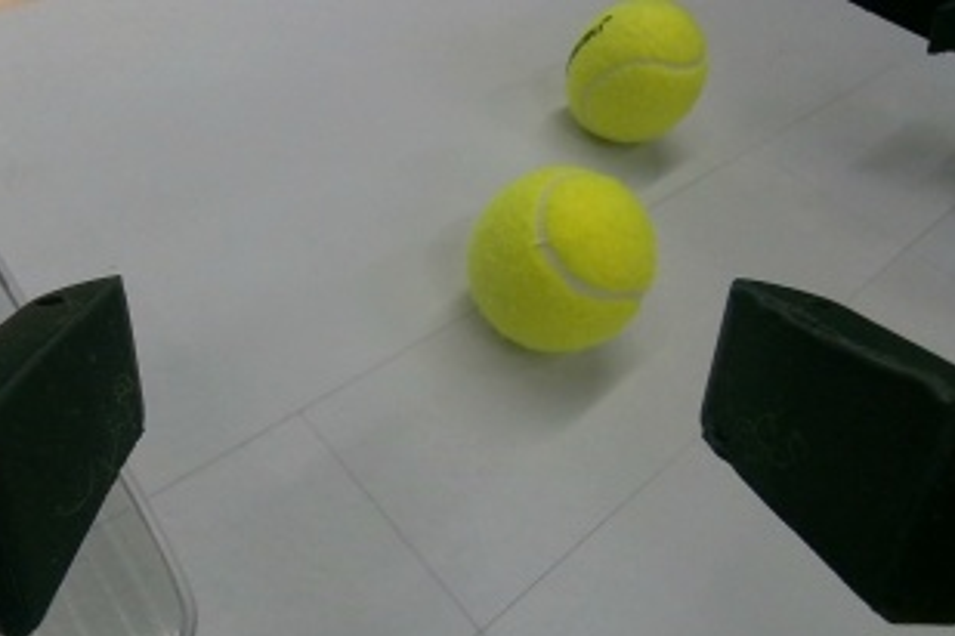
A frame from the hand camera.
[request] How far back from the lens is the tennis ball @ x=564, y=251 (cm)?
[reply] Roughly 21.5 cm.
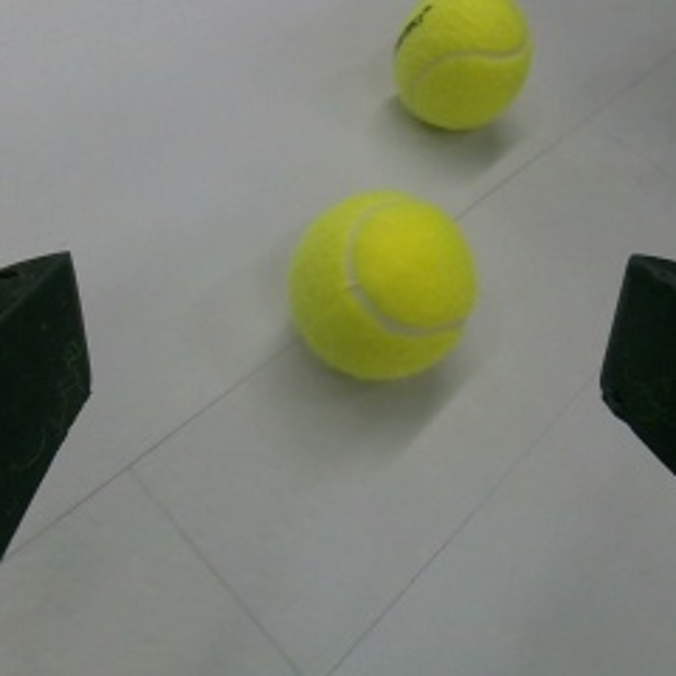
[request] How far back from the lens is the tennis ball @ x=384, y=277 (cm)?
[reply] Roughly 19.0 cm.
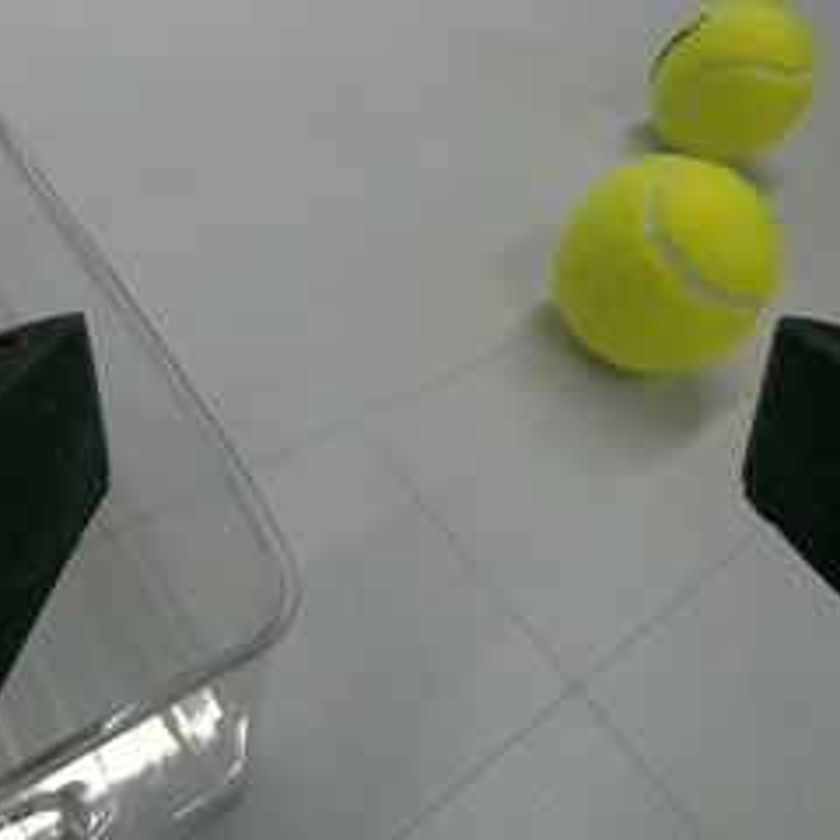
[request] How far back from the lens is the tennis ball @ x=670, y=246 (cm)?
[reply] Roughly 20.7 cm.
